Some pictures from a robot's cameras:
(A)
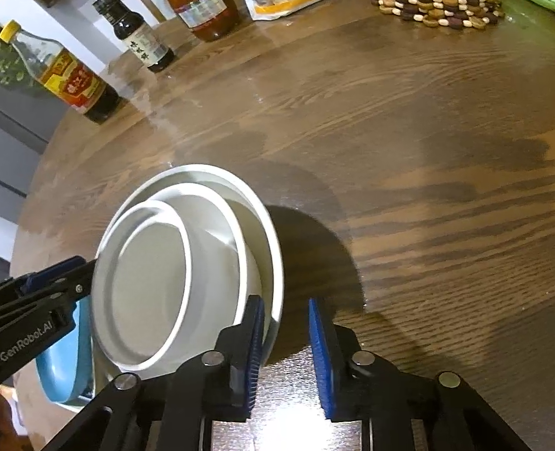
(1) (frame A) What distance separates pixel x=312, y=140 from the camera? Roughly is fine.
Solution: About 20cm.
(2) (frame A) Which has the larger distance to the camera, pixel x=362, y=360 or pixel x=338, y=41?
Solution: Pixel x=338, y=41.
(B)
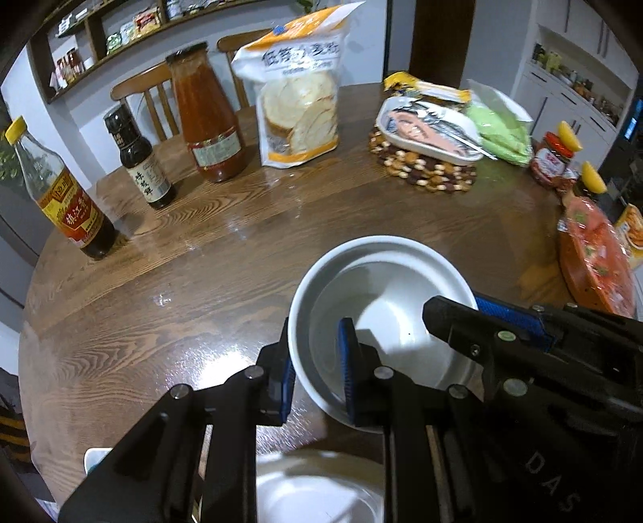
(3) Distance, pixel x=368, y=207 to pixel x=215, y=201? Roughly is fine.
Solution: About 19cm.
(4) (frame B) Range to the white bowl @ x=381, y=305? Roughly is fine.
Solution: About 14cm.
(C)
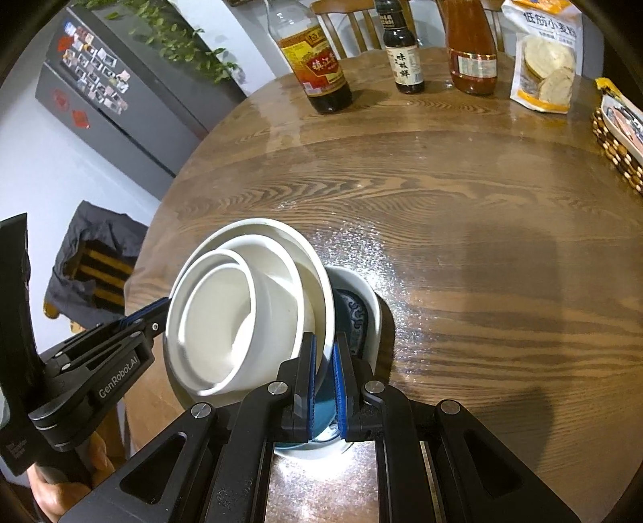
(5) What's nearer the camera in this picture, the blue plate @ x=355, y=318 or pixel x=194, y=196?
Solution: The blue plate @ x=355, y=318.
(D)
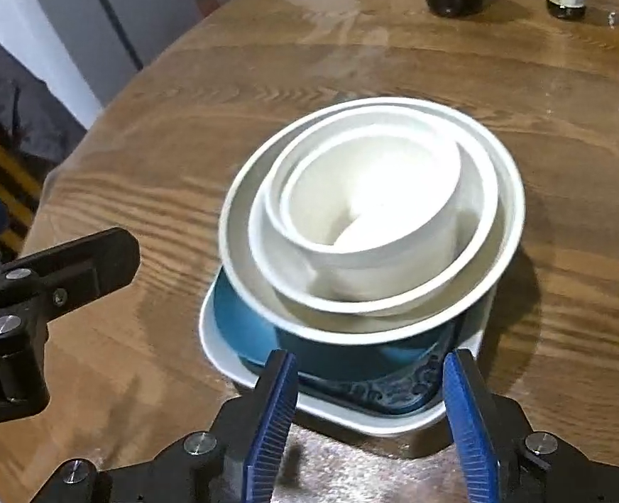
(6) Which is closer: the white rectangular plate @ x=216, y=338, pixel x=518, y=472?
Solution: Pixel x=518, y=472.
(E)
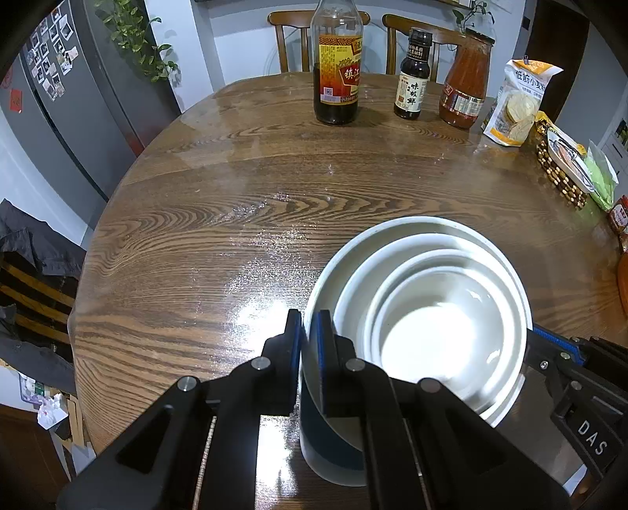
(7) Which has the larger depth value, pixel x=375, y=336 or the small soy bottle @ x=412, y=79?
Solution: The small soy bottle @ x=412, y=79.
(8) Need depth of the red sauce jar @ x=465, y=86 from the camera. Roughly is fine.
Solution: About 25cm.
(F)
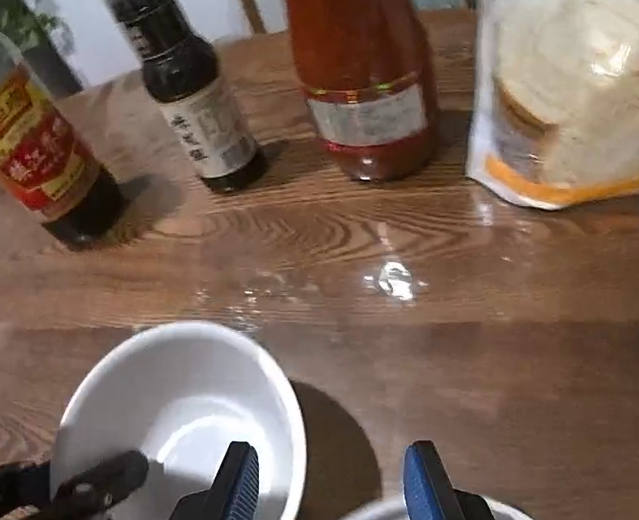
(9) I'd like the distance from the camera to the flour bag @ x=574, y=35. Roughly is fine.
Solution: About 16cm.
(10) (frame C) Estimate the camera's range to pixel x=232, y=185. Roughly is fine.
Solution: About 33cm.
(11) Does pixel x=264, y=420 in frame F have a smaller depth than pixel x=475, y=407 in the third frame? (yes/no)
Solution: No.
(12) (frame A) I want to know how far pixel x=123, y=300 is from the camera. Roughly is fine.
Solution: About 15cm.
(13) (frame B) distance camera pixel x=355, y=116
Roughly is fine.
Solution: About 38cm.
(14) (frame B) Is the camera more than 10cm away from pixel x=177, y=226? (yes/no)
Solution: Yes.
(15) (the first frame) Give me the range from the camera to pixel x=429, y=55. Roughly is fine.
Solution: About 19cm.
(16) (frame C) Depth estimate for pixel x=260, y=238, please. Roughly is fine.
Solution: About 14cm.
